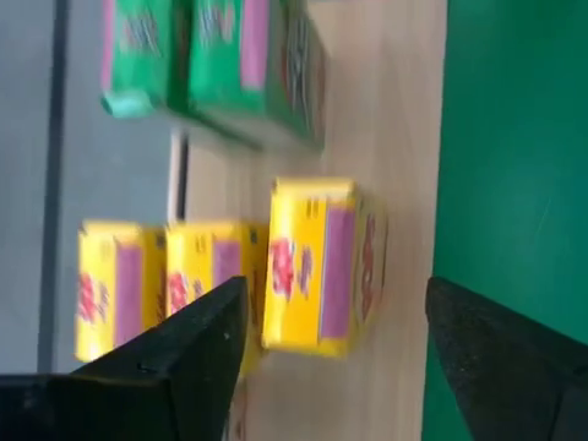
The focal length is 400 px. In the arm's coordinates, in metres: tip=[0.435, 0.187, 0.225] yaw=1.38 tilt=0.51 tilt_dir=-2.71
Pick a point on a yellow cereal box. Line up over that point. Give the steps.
Yellow cereal box: at (330, 226)
Spot straight below the gripper: (397, 266)
Error right in the image: about -0.016 m
Error up in the image: about 0.022 m
Image right, in the arm's axes = (cos(yaw), sin(yaw)) = (cos(1.38), sin(1.38)) = (0.190, 0.982)
Image up, in the arm's axes = (-sin(yaw), cos(yaw)) = (-0.982, 0.190)
Move = error right * image right + error up * image up = -0.016 * (0.190, 0.982) + 0.022 * (-0.982, 0.190) = (-0.025, -0.012) m
Goal = tip + move = (0.435, 0.187) + (-0.025, -0.012) = (0.410, 0.175) m
Distance to move = sqrt((-0.025)^2 + (-0.012)^2) = 0.028 m
Lined up before the move (within 0.02 m)? 0.028 >= 0.02, so no
